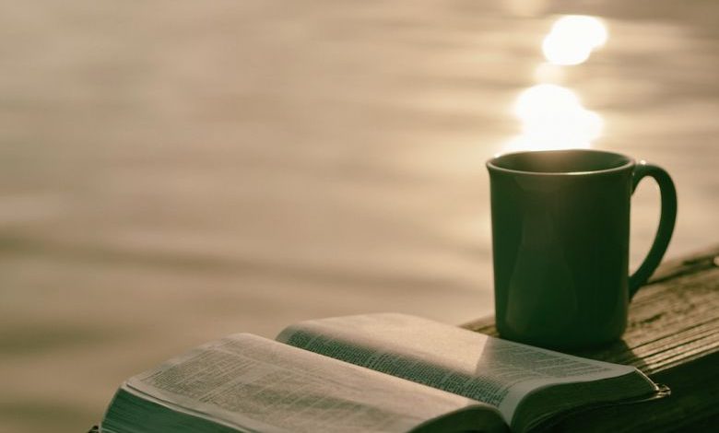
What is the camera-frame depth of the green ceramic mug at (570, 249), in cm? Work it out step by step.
Opposite edges: (581, 148), (581, 349)
Physical size across the line of sight ≈ 11.2 cm
Apparent size = 349 - 148 = 201 px
Focal length ≈ 2260 px
Depth = focal length × physical size / apparent size = 2260 × 11.2 / 201 = 125.9 cm
